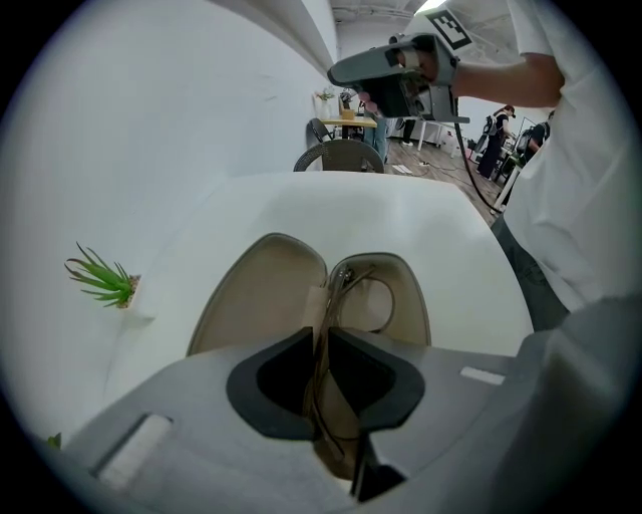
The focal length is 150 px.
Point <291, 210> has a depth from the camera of 24.3 cm.
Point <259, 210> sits 25.3 cm from the camera.
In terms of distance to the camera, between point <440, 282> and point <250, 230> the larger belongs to point <250, 230>.
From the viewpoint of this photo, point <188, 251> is 21.4 cm away.
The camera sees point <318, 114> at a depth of 116.9 cm.
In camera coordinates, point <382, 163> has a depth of 74.1 cm.
